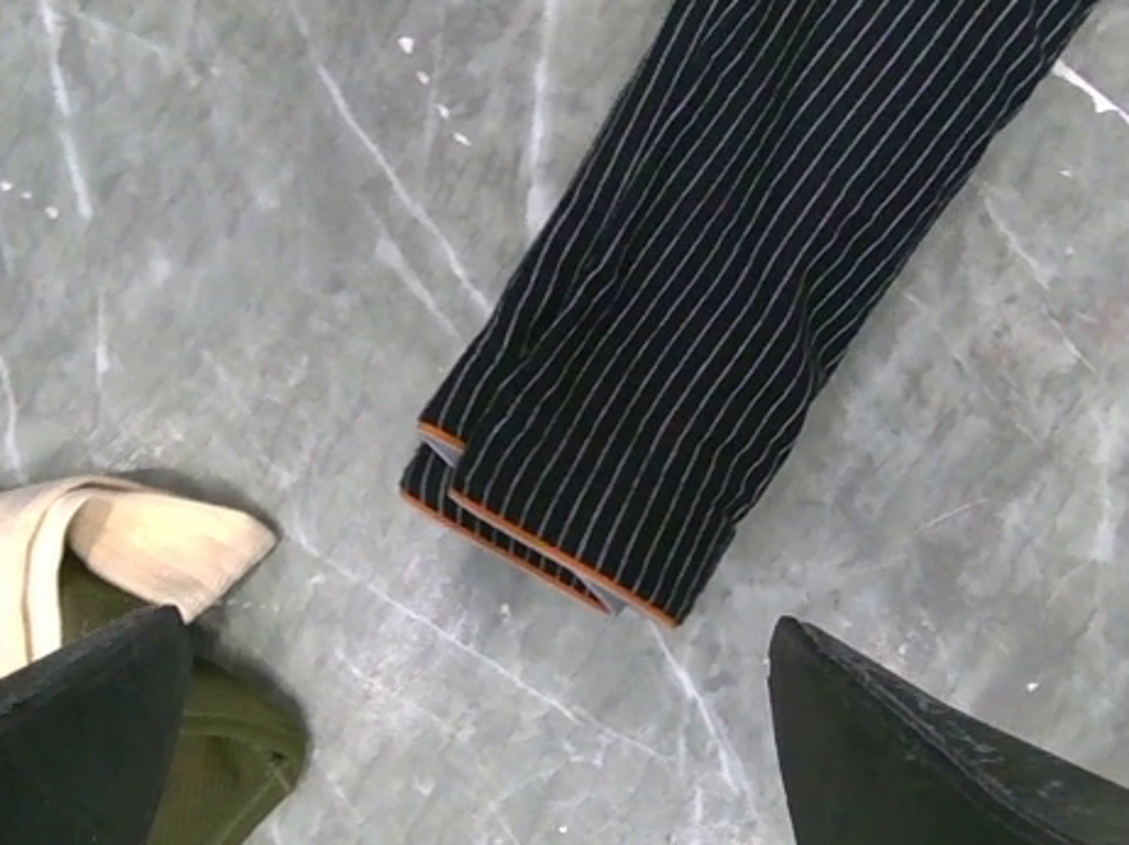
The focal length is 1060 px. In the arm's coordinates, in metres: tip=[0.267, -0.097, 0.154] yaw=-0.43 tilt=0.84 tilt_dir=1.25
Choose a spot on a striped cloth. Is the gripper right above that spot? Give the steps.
Striped cloth: pixel (861, 37)
Spot straight below the gripper: (558, 552)
Gap right in the picture ≈ 0.077 m
Gap up in the picture ≈ 0.133 m
Picture right, in the arm's axes = (cos(yaw), sin(yaw)) = (cos(-0.43), sin(-0.43)) = (0.909, -0.417)
Picture up, in the arm's axes = (-sin(yaw), cos(yaw)) = (0.417, 0.909)
Move = gap right × picture right + gap up × picture up = 0.077 × (0.909, -0.417) + 0.133 × (0.417, 0.909) = (0.125, 0.089) m
Goal = tip + move = (0.267, -0.097) + (0.125, 0.089) = (0.392, -0.008) m
Distance to move = √(0.125² + 0.089²) = 0.153 m
Lined up (within 0.02 m)? 0.153 ≥ 0.02, so no
